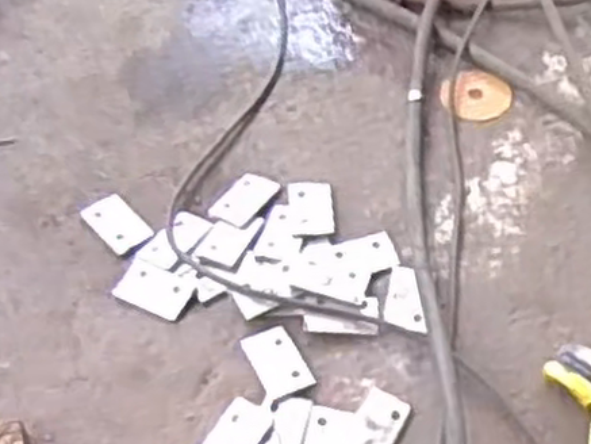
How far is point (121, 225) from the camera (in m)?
0.967
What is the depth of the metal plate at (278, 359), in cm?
86.6
